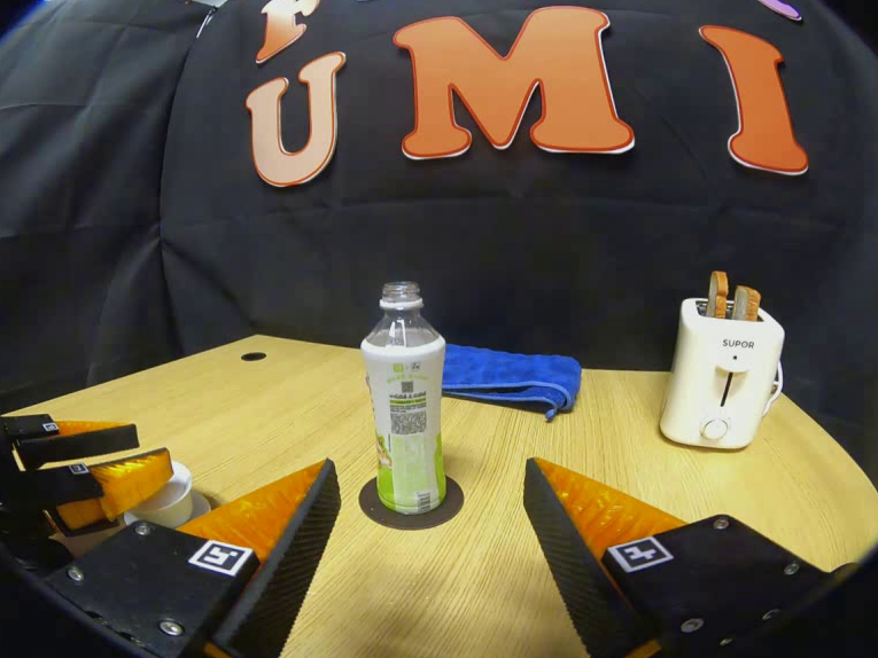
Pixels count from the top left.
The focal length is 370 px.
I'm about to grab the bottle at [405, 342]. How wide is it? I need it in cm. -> About 4.6 cm
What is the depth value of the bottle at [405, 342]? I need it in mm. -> About 233 mm
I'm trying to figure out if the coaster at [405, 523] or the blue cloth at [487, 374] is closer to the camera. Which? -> The coaster
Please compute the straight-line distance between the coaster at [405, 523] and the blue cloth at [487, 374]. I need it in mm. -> About 282 mm
